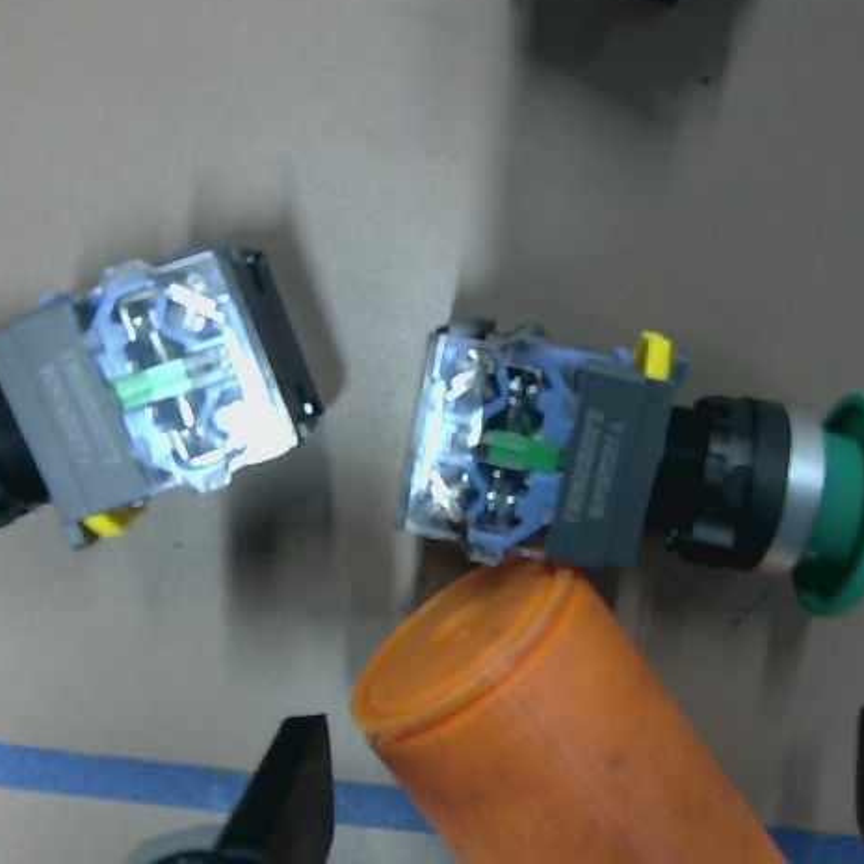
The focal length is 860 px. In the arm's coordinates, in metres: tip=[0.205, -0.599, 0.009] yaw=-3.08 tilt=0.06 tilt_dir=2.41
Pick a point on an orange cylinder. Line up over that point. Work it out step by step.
Orange cylinder: at (521, 716)
Going straight down, the gripper lands at: (586, 730)
Offset right in the picture: about -0.013 m
Offset up in the picture: about 0.017 m
Picture right, in the arm's axes = (cos(yaw), sin(yaw)) = (cos(-3.08), sin(-3.08)) = (-0.998, -0.062)
Picture up, in the arm's axes = (-sin(yaw), cos(yaw)) = (0.062, -0.998)
Move = offset right * picture right + offset up * picture up = -0.013 * (-0.998, -0.062) + 0.017 * (0.062, -0.998) = (0.014, -0.016) m
New position = tip + move = (0.205, -0.599) + (0.014, -0.016) = (0.219, -0.615) m
Distance to move = sqrt(0.014^2 + (-0.016)^2) = 0.021 m
Already lined up (within 0.02 m)? 0.021 >= 0.02, so no
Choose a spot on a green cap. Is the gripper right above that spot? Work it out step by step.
Green cap: at (859, 515)
Going straight down, the gripper lands at: (586, 730)
Offset right in the picture: about 0.043 m
Offset up in the picture: about 0.043 m
Picture right, in the arm's axes = (cos(yaw), sin(yaw)) = (cos(-3.08), sin(-3.08)) = (-0.998, -0.062)
Picture up, in the arm's axes = (-sin(yaw), cos(yaw)) = (0.062, -0.998)
Move = offset right * picture right + offset up * picture up = 0.043 * (-0.998, -0.062) + 0.043 * (0.062, -0.998) = (-0.040, -0.046) m
New position = tip + move = (0.205, -0.599) + (-0.040, -0.046) = (0.165, -0.645) m
Distance to move = sqrt((-0.040)^2 + (-0.046)^2) = 0.061 m
Lined up (within 0.02 m)? 0.061 >= 0.02, so no
